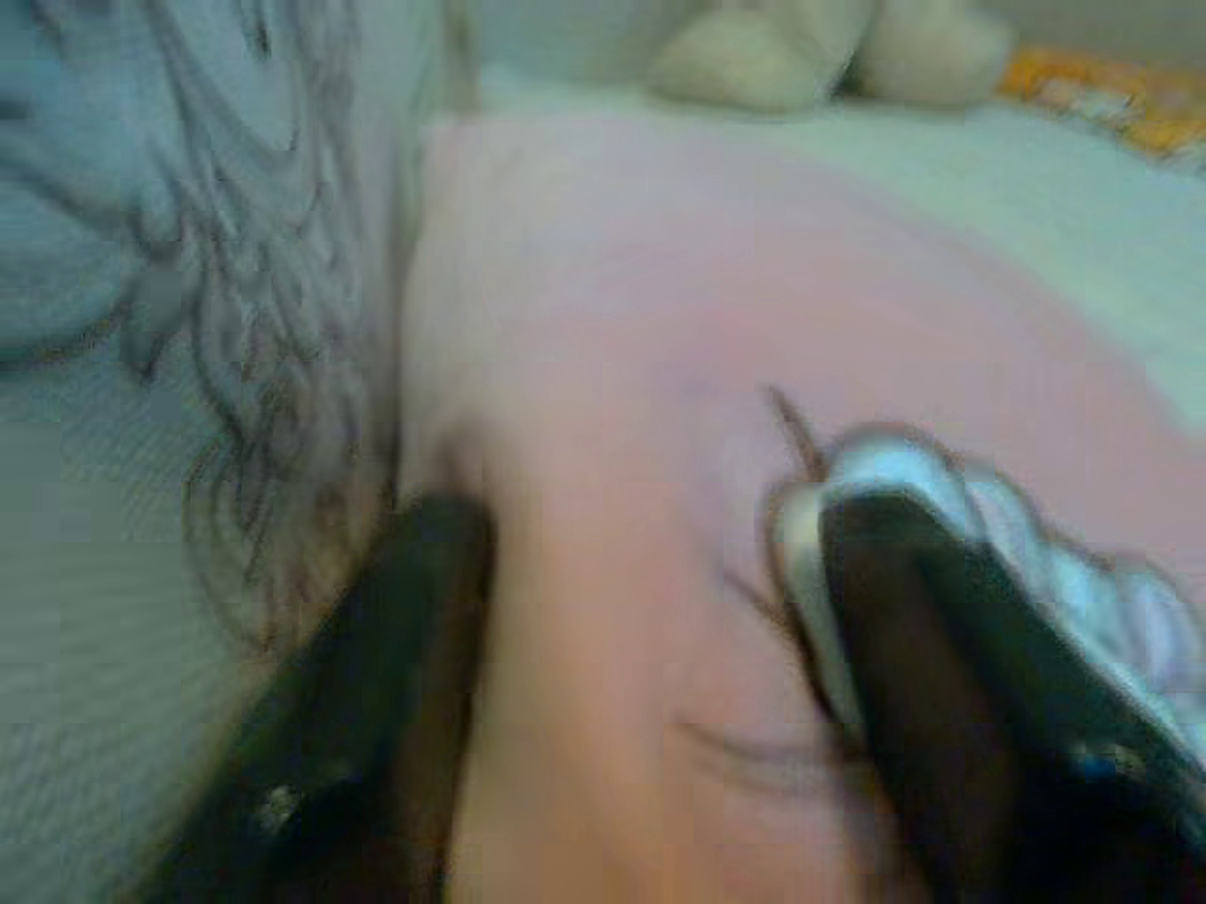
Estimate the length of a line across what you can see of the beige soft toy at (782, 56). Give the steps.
Real span ≈ 43.7 cm
Opposite edges: (658, 56), (1009, 56)
Apparent span = 1009 - 658 = 351 px
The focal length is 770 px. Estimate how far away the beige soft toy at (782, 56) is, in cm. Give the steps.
Depth = focal length * real span / apparent span = 770 * 43.7 / 351 = 95.9 cm
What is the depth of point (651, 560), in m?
0.093
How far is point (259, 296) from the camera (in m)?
0.108
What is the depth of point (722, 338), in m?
0.134
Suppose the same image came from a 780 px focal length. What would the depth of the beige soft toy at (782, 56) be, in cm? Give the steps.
Depth = focal length * real span / apparent span = 780 * 43.7 / 351 = 97.1 cm
